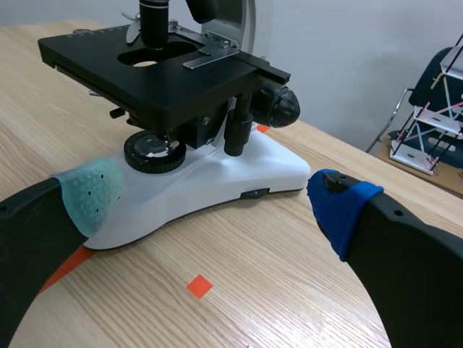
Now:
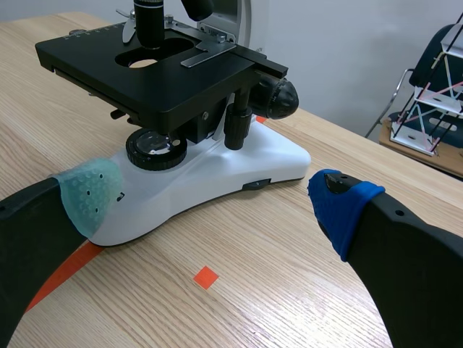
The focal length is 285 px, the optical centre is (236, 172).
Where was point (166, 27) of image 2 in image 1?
[170, 31]
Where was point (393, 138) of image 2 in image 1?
[392, 155]
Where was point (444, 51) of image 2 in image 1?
[443, 72]
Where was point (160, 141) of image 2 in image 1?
[159, 144]
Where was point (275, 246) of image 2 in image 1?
[272, 257]
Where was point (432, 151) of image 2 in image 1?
[431, 170]
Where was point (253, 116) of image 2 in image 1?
[254, 124]
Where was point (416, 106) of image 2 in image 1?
[415, 124]
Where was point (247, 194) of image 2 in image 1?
[244, 203]
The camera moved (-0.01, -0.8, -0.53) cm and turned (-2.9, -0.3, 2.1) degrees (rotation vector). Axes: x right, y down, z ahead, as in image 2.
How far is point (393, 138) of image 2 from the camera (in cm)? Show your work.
Same point in image 1: (392, 155)
Lens distortion: small
Without the rotation = (392, 155) rotated by (2.9, 0.3, -2.1) degrees = (394, 135)
Parallax in y = 135 - 138 = -3 px, too small to triangulate
Depth by eye ≈ 109.4 cm
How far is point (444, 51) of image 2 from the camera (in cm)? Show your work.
Same point in image 1: (443, 72)
Lens distortion: small
Without the rotation = (443, 72) rotated by (2.9, 0.3, -2.1) degrees = (445, 47)
Parallax in y = 47 - 51 = -4 px, too small to triangulate
Depth by eye ≈ 92.1 cm
